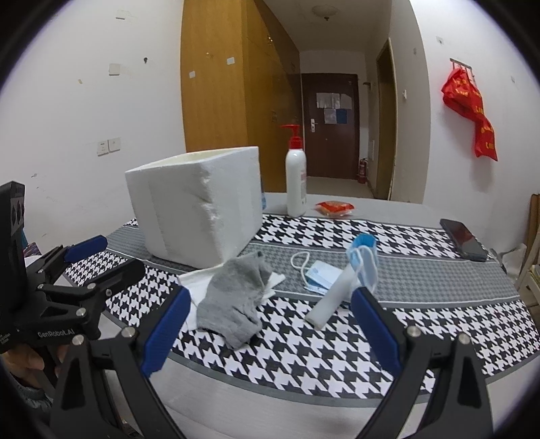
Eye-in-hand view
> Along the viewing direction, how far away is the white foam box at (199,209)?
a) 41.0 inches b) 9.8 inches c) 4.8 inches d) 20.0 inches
b) 9.8 inches
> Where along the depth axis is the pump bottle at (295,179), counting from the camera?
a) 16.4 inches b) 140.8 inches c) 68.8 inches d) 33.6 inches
a) 16.4 inches
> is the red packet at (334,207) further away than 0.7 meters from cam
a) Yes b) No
b) No
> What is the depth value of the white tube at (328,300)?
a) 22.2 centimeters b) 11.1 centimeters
a) 22.2 centimeters
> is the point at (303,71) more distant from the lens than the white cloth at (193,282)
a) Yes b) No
a) Yes
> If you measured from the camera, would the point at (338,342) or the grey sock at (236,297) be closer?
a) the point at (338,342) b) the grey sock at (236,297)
a) the point at (338,342)
